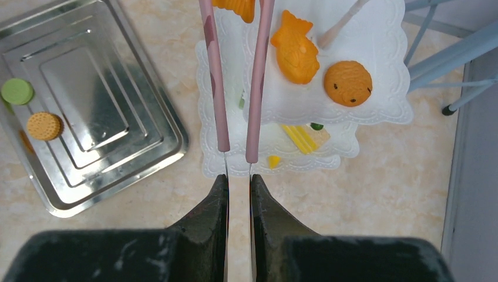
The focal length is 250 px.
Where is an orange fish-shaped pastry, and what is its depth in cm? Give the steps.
Pixel: (298, 63)
Endpoints: (276, 50), (313, 43)
Span in the image = √((313 − 276)² + (50 − 43)²) = 38 px
Real span ≈ 3.1 cm
Depth = focal length × real span / span in the image = 250 × 3.1 / 38 = 20.4 cm
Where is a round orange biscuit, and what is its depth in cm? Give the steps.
Pixel: (348, 79)
Endpoints: (323, 84), (372, 84)
Span in the image = 372 − 323 = 49 px
Real span ≈ 4.1 cm
Depth = focal length × real span / span in the image = 250 × 4.1 / 49 = 20.9 cm
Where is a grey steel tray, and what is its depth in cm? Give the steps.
Pixel: (71, 50)
Endpoints: (8, 134), (148, 60)
Span in the image = √((148 − 8)² + (134 − 60)²) = 158 px
Real span ≈ 26.4 cm
Depth = focal length × real span / span in the image = 250 × 26.4 / 158 = 41.8 cm
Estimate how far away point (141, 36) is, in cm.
46.3
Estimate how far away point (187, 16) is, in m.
0.477
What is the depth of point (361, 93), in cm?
21.3
